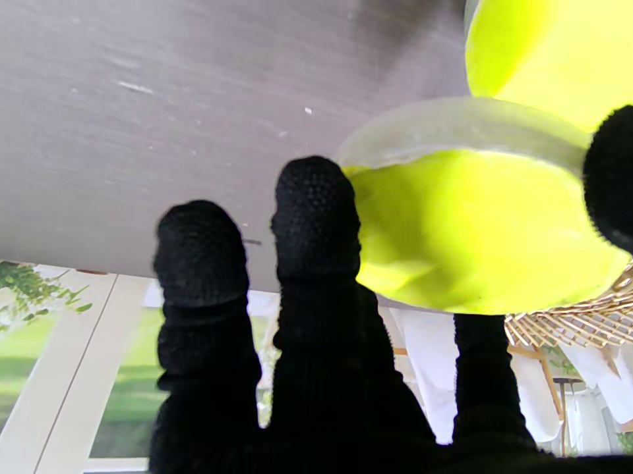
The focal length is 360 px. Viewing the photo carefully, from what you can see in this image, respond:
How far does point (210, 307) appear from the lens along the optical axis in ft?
0.287

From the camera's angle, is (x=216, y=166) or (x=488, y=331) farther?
(x=216, y=166)

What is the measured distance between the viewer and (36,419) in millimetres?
450

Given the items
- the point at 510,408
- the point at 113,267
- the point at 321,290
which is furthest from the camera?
the point at 113,267

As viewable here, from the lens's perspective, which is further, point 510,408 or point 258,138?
point 258,138

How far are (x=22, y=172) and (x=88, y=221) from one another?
0.084 meters

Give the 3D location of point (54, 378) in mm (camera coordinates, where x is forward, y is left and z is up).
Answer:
(476, 310, -169)

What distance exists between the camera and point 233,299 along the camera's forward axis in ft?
0.295

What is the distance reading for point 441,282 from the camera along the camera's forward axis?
0.393ft

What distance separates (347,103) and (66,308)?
508mm

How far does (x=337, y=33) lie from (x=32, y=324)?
0.546 m

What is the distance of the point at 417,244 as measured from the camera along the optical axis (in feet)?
0.355

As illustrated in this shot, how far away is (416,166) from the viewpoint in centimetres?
8.7

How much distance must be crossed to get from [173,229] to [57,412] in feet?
1.649

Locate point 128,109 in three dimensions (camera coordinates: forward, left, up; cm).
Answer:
(20.7, 9.9, 6.9)

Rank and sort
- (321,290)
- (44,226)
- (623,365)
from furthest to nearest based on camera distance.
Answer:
1. (623,365)
2. (44,226)
3. (321,290)

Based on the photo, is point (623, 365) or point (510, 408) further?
point (623, 365)

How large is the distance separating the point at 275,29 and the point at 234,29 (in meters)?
0.017

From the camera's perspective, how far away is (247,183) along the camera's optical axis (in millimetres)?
266

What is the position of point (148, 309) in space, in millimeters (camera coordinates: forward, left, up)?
(537, 230, -101)

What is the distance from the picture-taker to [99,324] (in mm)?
519

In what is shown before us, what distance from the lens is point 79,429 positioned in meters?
0.451

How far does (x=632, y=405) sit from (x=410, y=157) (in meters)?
1.013
